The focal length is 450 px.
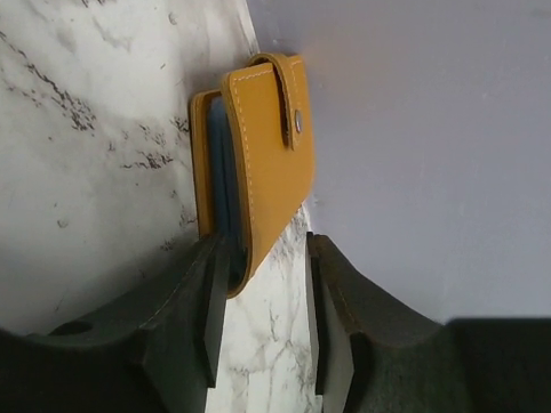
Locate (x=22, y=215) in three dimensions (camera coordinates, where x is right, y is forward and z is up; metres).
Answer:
(-0.047, 0.083, -0.002)

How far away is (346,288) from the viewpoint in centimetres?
9.5

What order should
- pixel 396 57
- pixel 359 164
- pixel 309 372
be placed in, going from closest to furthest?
pixel 396 57
pixel 359 164
pixel 309 372

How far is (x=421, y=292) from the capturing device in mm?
406

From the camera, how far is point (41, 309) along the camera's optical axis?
0.296 ft

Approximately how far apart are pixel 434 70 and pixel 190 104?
127mm

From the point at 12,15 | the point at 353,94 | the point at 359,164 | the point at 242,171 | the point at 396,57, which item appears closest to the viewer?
the point at 12,15

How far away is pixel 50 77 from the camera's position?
8.8cm

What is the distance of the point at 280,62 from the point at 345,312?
0.116 m

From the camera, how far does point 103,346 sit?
56 millimetres

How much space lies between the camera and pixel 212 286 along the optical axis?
4.90 inches

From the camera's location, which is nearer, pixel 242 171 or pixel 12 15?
pixel 12 15

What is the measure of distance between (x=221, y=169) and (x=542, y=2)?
14.4 centimetres

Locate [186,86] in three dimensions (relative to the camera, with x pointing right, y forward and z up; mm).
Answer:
(-28, 139, 38)

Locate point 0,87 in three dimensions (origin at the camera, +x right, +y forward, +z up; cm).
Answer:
(-4.8, 7.7, 2.1)

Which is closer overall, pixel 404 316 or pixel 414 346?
pixel 414 346

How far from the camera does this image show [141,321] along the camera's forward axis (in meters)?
0.077

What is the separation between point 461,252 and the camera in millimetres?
337

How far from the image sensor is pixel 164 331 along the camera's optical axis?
0.261 feet

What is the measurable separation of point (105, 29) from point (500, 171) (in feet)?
0.757

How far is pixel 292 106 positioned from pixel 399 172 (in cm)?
12.4

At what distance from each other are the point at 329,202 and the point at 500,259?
138mm

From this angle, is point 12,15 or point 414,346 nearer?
point 414,346
